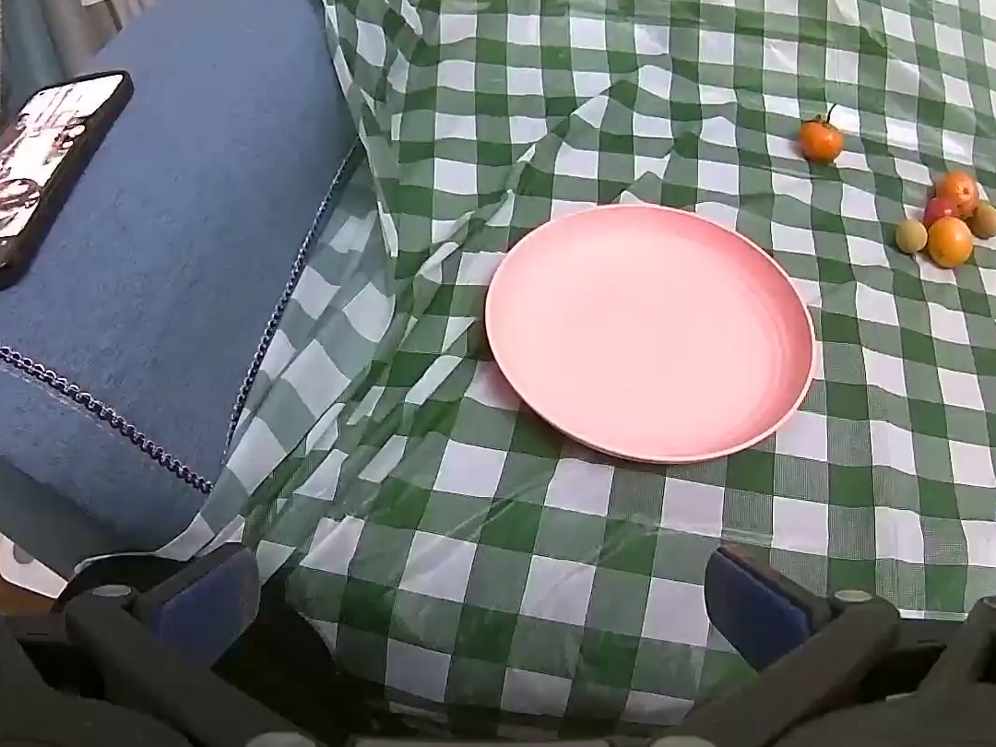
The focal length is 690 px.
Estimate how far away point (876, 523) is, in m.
0.327
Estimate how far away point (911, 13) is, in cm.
49.6
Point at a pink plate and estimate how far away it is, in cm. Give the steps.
Pixel: (650, 332)
Edges: (486, 301), (812, 366)
Size in the image = √((812 - 486)² + (366 - 301)²) = 332 px
True size ≈ 19.8 cm
Depth = focal length · true size / size in the image = 690 · 19.8 / 332 = 41.2 cm
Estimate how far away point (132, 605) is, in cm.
9.3
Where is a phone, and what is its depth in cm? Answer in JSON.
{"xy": [5, 207], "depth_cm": 25.8}
